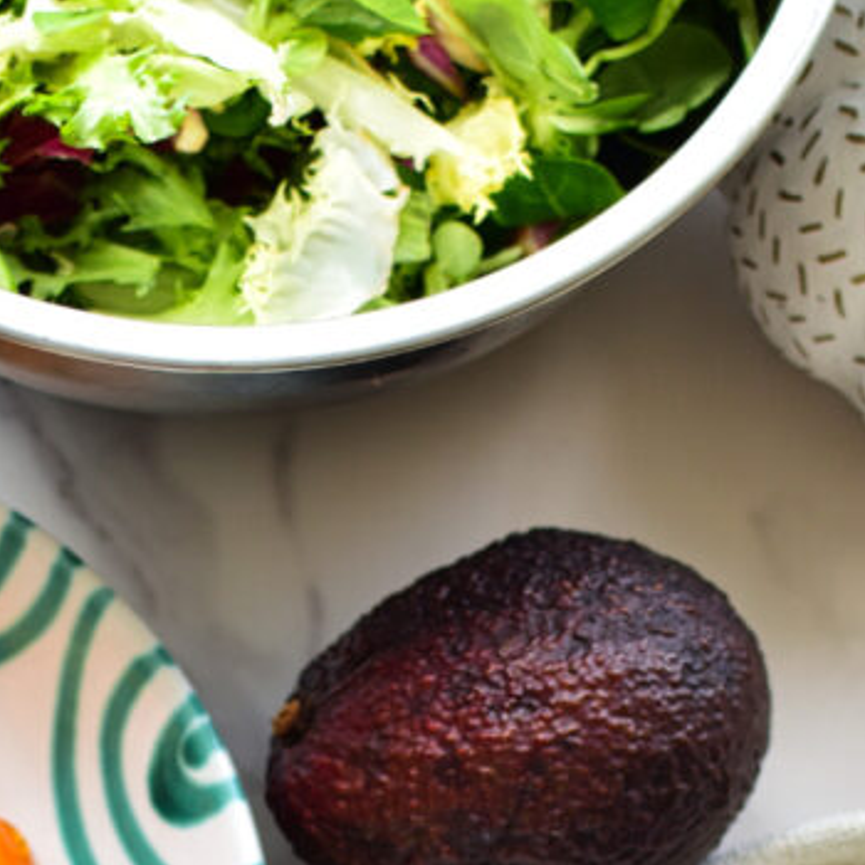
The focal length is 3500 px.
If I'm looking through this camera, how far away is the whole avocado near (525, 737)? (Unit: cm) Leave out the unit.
68.3

